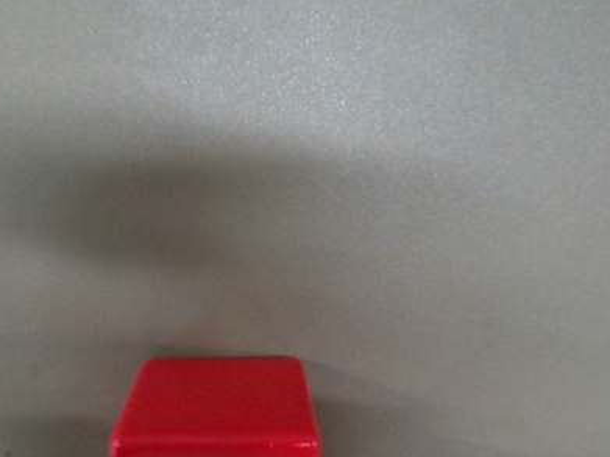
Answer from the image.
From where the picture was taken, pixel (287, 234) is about 17.4 centimeters away.
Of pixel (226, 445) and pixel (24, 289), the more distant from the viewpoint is pixel (24, 289).
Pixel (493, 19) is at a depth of 16.9 centimeters.
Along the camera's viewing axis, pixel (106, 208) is 16.8 centimeters out.
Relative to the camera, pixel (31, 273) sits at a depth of 16.8 centimeters.
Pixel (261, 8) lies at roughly 16.2 centimeters from the camera.
